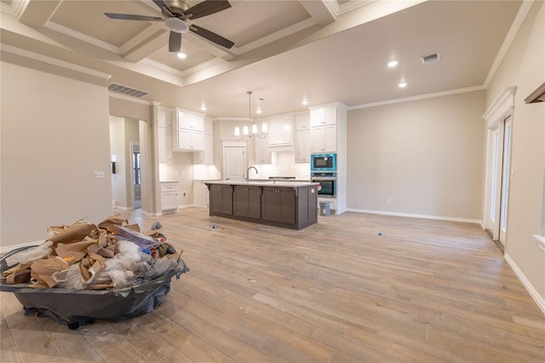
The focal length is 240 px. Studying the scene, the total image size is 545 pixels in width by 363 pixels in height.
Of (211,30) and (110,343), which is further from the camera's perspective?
(211,30)

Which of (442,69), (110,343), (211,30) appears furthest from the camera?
(442,69)

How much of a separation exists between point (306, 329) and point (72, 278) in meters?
1.80

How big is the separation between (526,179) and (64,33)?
20.7 ft

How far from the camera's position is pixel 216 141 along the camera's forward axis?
8164 mm

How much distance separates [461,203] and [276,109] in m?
5.22

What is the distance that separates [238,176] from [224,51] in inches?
190

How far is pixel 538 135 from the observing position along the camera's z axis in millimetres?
2246

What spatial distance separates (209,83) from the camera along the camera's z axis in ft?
16.2

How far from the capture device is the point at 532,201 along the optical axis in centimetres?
233

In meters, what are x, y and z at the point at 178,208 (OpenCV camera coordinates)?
(-2.86, 0.82, 7.16)

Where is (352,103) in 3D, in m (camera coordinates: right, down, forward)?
(2.16, -2.11, 6.38)

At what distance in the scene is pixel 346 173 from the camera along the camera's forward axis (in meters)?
6.79

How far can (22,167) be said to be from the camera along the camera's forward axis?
3572 millimetres

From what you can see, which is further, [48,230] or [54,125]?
[54,125]

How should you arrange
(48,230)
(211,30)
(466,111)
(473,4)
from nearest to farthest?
(48,230) < (473,4) < (211,30) < (466,111)

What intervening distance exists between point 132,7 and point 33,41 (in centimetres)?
161

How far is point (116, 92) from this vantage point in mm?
5594

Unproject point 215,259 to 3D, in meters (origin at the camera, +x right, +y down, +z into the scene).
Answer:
(-0.79, 1.06, 3.21)

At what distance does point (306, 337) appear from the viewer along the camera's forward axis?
1717mm

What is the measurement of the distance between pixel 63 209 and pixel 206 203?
405cm

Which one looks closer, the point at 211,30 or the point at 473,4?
the point at 473,4

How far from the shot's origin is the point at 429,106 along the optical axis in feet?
18.4
